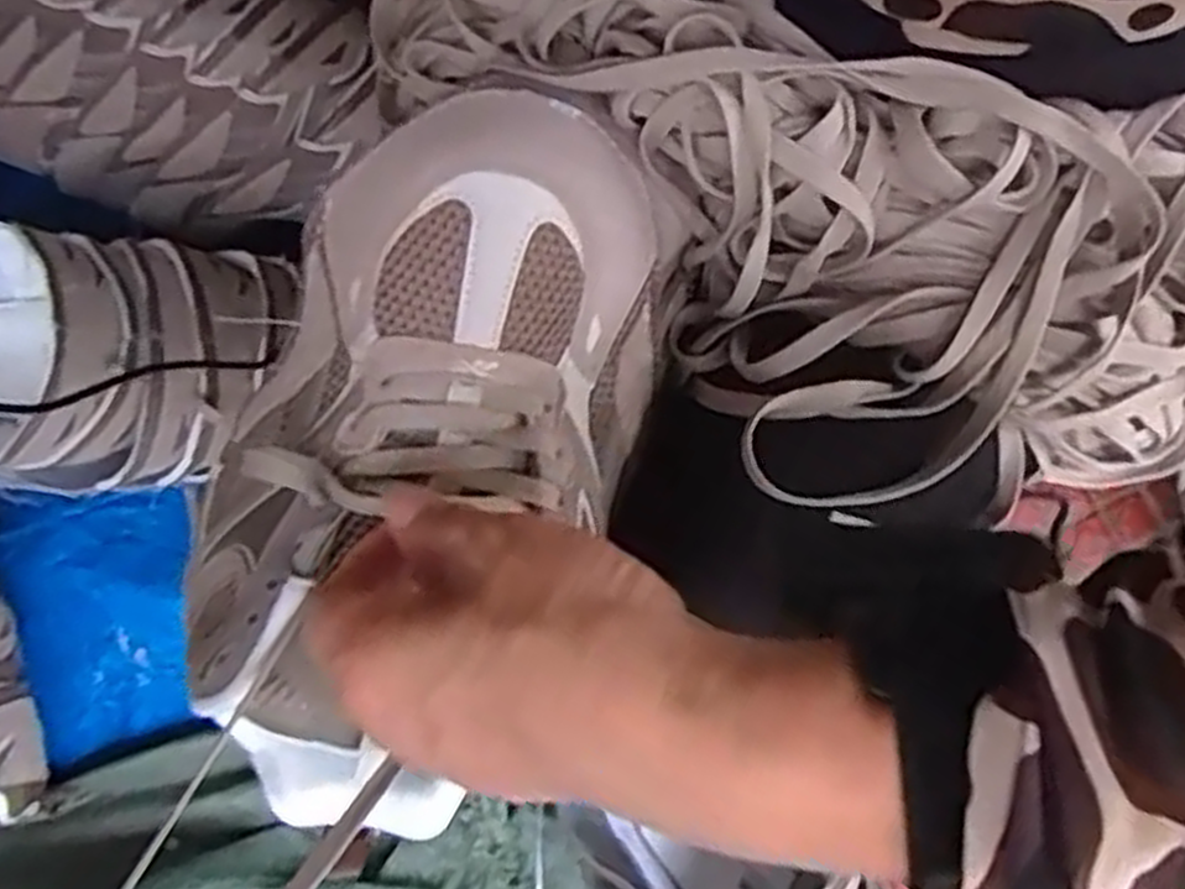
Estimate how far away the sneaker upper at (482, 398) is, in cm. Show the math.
Opposite edges: (560, 101), (288, 824)
Physical size ~ 25.1 cm
Size in pixels = sqrt((560 - 288)**2 + (824 - 101)**2) = 772 px
Focal length ~ 990 px
Depth = focal length * physical size / size in pixels = 990 * 25.1 / 772 = 32.2 cm
